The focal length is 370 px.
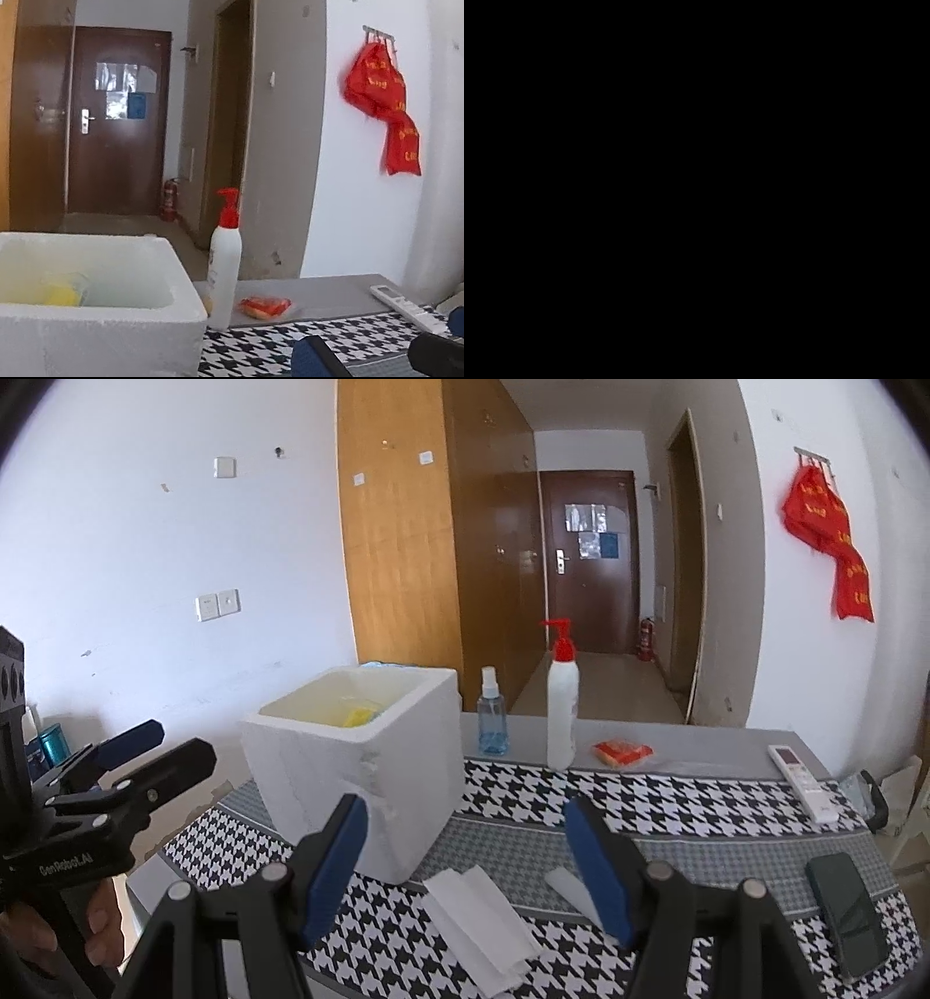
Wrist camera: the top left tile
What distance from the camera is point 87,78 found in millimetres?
3573

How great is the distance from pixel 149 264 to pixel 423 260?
6.711ft

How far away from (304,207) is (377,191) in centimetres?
39.2

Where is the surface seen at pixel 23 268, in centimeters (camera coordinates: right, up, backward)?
(-20.0, -7.6, -31.3)

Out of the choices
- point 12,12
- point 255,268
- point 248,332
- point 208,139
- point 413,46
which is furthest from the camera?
point 208,139

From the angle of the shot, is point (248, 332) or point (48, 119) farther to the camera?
point (48, 119)

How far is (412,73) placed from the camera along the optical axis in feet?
5.561

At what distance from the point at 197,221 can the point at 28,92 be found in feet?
6.490

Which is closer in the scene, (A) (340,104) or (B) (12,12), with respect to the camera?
(B) (12,12)

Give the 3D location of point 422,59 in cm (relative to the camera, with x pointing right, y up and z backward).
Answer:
(104.9, 68.9, -171.3)

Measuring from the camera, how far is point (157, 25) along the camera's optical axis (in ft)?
12.245

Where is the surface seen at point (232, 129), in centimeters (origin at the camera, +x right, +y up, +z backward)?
(1.0, 47.2, -300.6)

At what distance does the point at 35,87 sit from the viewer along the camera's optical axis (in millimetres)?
1707

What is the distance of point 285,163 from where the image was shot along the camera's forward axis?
1868 millimetres

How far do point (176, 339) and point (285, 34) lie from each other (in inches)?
74.91

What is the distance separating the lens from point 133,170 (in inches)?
153.43

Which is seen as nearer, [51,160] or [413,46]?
[413,46]

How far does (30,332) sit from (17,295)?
5.70 inches

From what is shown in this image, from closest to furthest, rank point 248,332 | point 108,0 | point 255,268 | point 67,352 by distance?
point 67,352
point 248,332
point 255,268
point 108,0

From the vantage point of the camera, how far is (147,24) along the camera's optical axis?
369.2 cm

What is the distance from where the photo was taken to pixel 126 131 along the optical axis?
12.503ft

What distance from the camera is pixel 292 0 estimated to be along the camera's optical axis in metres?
1.759

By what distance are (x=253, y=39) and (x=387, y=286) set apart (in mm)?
1902
